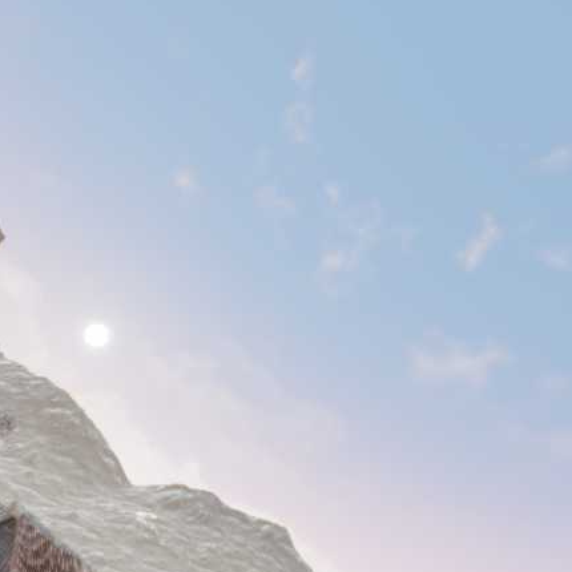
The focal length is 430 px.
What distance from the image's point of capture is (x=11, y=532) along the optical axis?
1028 centimetres

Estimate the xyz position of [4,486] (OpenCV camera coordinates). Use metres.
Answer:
(-47.73, 33.86, 63.87)

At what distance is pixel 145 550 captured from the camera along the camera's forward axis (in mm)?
71523

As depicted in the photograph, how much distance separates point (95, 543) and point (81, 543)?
11.3ft

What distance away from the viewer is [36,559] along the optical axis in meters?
10.9

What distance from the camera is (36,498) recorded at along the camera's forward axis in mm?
69451

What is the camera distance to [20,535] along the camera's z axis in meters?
10.1

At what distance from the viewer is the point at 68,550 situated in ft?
43.7

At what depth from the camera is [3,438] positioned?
40.0 feet

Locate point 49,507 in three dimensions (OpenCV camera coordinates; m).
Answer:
(-42.44, 39.64, 68.38)

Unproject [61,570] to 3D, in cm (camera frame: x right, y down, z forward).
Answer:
(-743, 937, 1252)

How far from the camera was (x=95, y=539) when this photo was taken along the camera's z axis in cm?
6393

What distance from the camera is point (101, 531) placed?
68270 millimetres
